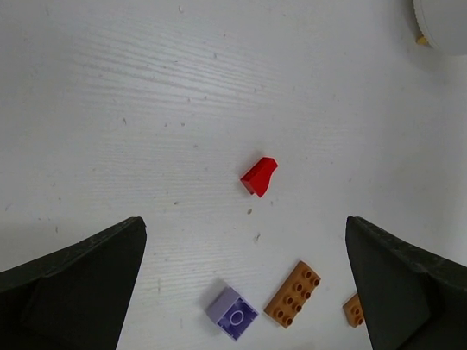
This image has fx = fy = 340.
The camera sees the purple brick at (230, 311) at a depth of 29.2 cm.
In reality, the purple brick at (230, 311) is 3.8 cm wide.
